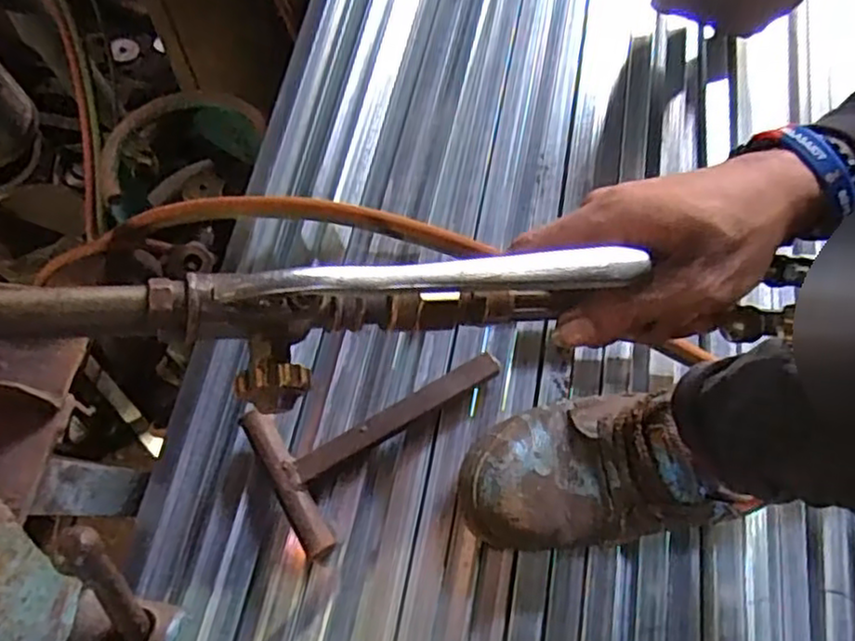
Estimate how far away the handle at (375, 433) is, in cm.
54.2
